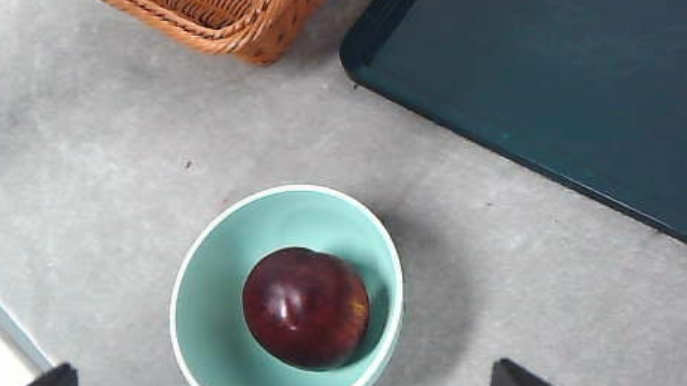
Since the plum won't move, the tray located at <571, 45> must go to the left in the image to meet it.
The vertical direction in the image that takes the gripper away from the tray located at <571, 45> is down.
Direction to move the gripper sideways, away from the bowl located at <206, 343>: right.
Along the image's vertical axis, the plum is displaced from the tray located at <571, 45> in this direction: down.
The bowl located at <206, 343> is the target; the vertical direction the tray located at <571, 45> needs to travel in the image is down.
